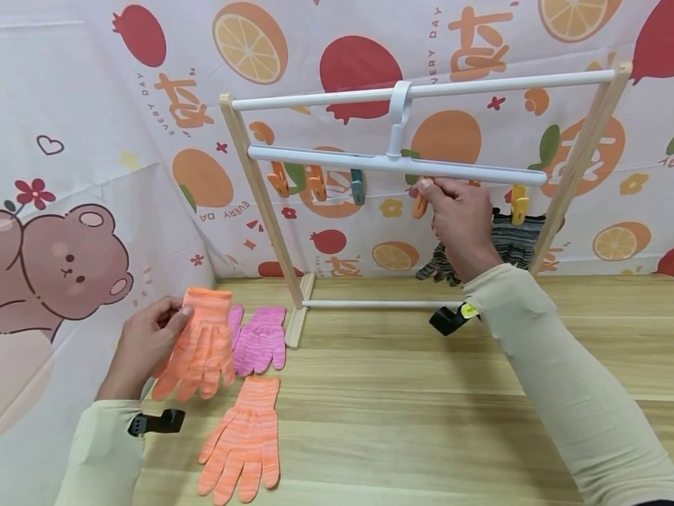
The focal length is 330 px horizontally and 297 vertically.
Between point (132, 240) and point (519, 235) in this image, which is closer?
point (519, 235)

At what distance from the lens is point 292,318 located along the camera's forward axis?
0.67 meters

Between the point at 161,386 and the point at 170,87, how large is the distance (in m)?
0.49

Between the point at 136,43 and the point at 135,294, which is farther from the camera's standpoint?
the point at 135,294

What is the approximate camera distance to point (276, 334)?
0.64 meters

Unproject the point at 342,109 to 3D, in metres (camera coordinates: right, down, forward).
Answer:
(0.008, -0.238, 0.497)

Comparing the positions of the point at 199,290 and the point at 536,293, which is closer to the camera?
the point at 536,293

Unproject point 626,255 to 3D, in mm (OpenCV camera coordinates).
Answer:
(591, 5, 668)

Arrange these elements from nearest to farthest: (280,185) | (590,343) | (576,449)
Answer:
(576,449), (280,185), (590,343)

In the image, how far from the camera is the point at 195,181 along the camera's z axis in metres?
1.57

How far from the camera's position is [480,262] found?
337 mm

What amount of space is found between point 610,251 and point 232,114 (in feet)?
2.47

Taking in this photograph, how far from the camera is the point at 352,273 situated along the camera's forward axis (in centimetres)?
77.4

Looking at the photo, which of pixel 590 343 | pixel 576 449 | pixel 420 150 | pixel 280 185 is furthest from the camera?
pixel 590 343

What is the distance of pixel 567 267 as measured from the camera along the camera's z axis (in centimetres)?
70.8

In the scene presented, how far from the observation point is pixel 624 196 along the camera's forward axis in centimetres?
58.6

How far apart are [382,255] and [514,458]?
426mm

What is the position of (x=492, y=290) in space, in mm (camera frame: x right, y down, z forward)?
(154, 42, 327)

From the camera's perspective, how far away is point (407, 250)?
692mm

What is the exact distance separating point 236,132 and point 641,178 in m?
0.67

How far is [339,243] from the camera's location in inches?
27.41

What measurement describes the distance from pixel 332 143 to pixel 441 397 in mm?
478

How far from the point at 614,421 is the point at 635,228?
1.765 feet
